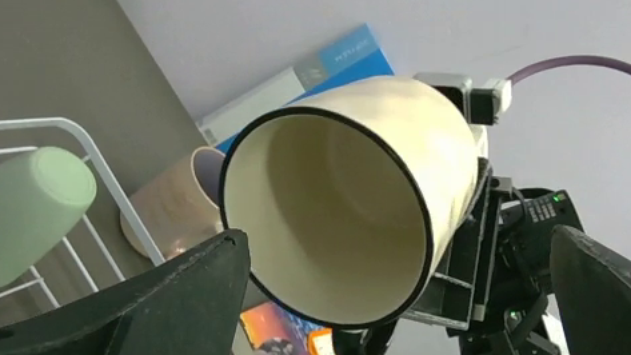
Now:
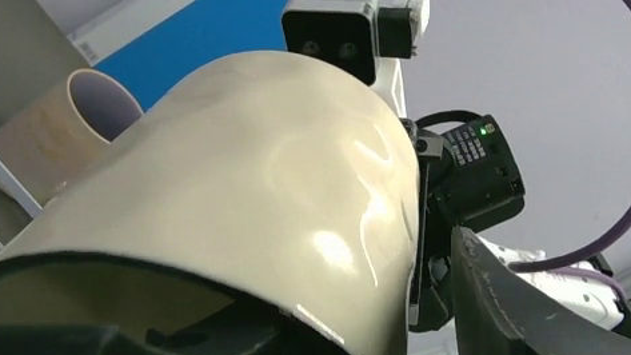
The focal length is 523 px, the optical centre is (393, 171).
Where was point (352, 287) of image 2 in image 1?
moved
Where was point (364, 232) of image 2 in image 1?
moved
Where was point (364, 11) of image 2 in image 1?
moved
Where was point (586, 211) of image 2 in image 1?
out of view
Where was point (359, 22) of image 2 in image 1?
moved
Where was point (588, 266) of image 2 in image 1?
out of view
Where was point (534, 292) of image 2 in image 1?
on the gripper
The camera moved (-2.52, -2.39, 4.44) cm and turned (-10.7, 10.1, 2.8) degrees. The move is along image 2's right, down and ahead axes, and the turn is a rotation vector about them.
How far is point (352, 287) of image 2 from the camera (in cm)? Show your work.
In image 1: it moved, so can't triangulate
Depth by eye ≈ 9.2 cm
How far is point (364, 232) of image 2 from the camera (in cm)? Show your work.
In image 1: it moved, so can't triangulate
Depth by eye ≈ 10.2 cm
